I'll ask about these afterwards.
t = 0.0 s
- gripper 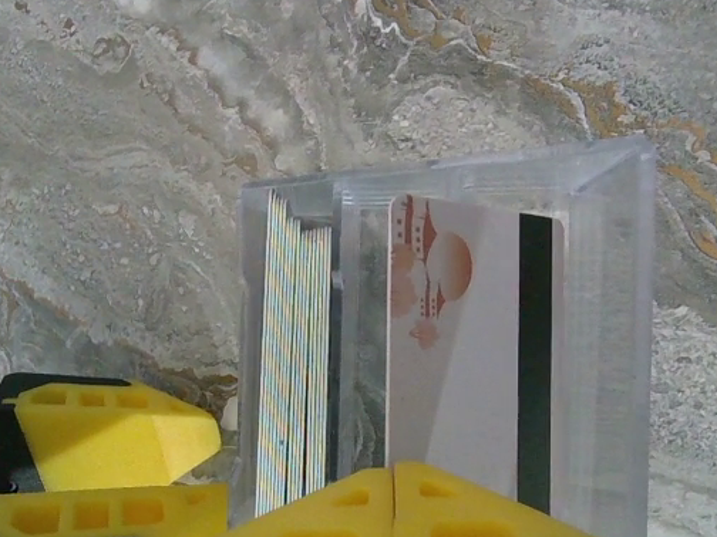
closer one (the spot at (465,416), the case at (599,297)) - the spot at (465,416)
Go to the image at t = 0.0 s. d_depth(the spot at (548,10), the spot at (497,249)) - 4.6 cm
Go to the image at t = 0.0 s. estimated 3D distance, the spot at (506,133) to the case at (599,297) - 5.6 cm
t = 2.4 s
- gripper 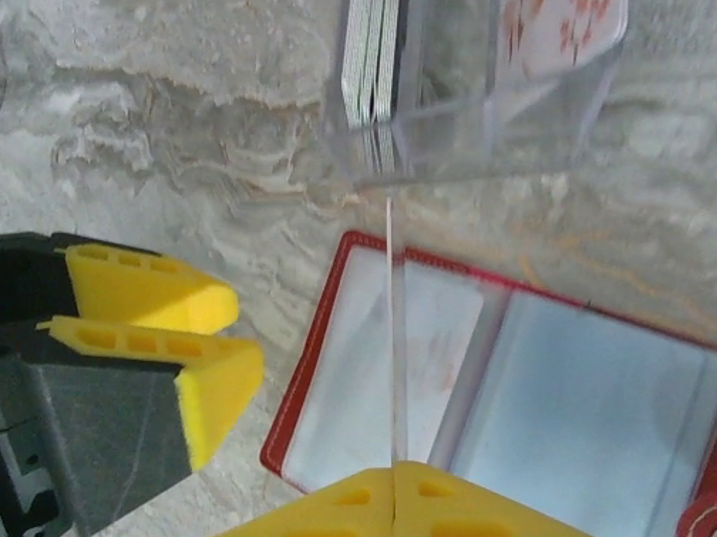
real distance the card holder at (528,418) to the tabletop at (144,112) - 27.2 cm
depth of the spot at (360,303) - 22.5 cm
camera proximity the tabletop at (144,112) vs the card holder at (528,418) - the card holder
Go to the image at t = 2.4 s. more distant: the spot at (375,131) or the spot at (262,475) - the spot at (262,475)
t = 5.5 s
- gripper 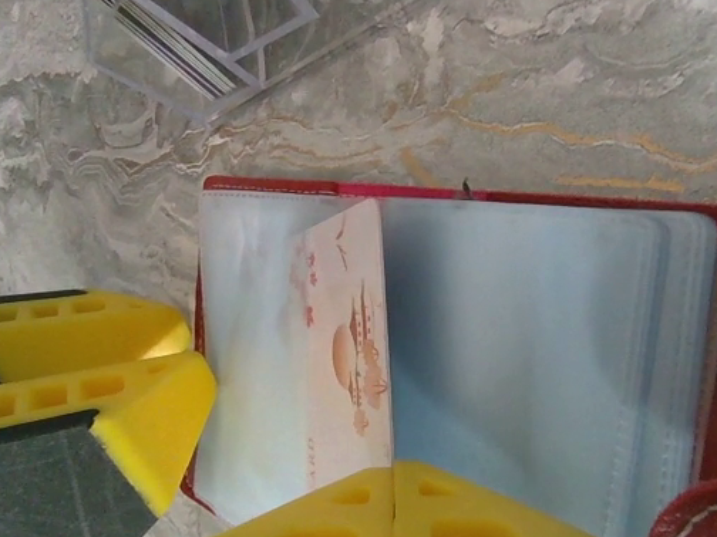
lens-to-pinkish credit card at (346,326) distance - 11.3 cm
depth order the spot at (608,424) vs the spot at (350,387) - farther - the spot at (350,387)
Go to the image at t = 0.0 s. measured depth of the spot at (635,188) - 14.9 cm
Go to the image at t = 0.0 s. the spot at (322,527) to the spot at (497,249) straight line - 6.9 cm
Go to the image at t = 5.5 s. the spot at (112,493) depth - 13.5 cm
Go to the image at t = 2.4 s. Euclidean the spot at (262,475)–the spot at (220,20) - 23.3 cm
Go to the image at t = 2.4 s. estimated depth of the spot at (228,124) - 28.6 cm
